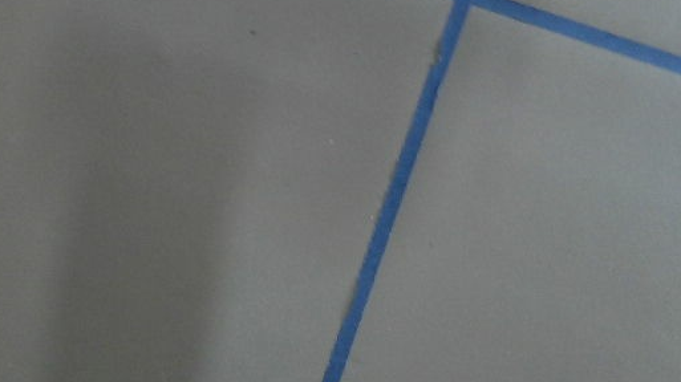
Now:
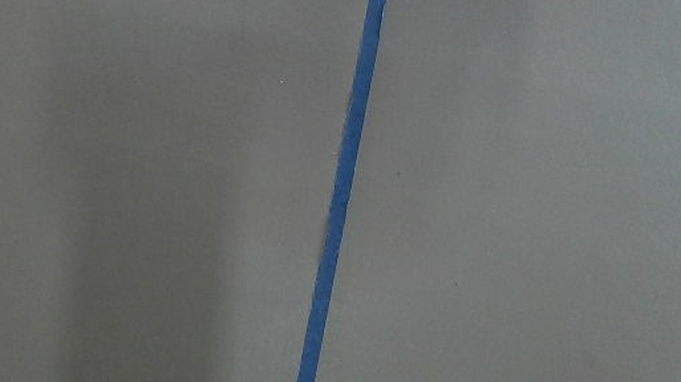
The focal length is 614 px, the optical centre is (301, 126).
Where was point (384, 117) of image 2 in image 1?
[425, 189]
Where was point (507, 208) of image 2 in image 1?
[530, 294]
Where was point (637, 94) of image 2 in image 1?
[669, 202]
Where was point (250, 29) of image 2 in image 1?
[308, 86]
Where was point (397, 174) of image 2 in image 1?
[430, 246]
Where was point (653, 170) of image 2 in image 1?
[674, 276]
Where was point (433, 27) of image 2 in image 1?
[484, 109]
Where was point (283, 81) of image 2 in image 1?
[333, 141]
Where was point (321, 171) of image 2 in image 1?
[357, 233]
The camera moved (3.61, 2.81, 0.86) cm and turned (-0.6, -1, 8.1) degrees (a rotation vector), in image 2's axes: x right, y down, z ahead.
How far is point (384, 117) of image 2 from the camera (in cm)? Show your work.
In image 1: (425, 189)
Lens distortion: small
Without the rotation = (425, 189) rotated by (0.6, 1, -8.1) degrees = (443, 164)
Parallax in x = 443 - 384 = 59 px
Pixels from centre = 443 - 301 = 142 px
Depth = (focal length · move right - pixels from centre · move ahead) / parallax = (614 · 3.61 - 142 · 0.86) / 59 = (2216.54 - 122.12) / 59 = 2094.42 / 59 = 35.5 cm
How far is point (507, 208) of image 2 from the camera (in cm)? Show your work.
In image 1: (530, 294)
Lens distortion: small
Without the rotation = (530, 294) rotated by (0.6, 1, -8.1) degrees = (563, 253)
Parallax in x = 563 - 507 = 56 px
Pixels from centre = 563 - 301 = 262 px
Depth = (focal length · move right - pixels from centre · move ahead) / parallax = (614 · 3.61 - 262 · 0.86) / 56 = (2216.54 - 225.32) / 56 = 1991.22 / 56 = 35.6 cm
